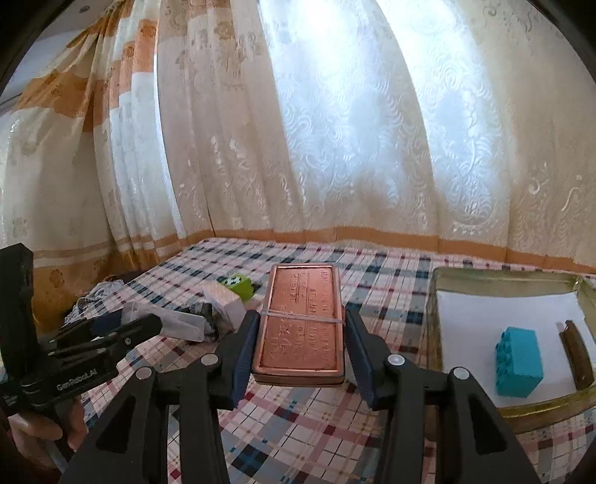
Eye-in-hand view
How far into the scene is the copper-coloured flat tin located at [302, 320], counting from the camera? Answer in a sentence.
Seen from the camera, the copper-coloured flat tin located at [302, 320] lies at a depth of 4.4 inches.
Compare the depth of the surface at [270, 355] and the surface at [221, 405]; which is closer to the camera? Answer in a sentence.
The surface at [270, 355] and the surface at [221, 405] differ in depth, and the closer of them is the surface at [221, 405].
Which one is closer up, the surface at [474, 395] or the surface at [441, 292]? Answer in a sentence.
Of the surface at [474, 395] and the surface at [441, 292], the shallower in depth is the surface at [474, 395].
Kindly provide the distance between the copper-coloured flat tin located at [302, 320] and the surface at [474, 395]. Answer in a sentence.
The segment joining the copper-coloured flat tin located at [302, 320] and the surface at [474, 395] has a length of 3.4 inches.
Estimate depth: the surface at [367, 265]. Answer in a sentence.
The distance between the lens and the surface at [367, 265] is 15.3 inches.
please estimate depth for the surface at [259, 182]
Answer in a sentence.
From the lens, the surface at [259, 182] is about 19.9 inches away.
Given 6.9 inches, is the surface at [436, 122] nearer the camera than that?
no
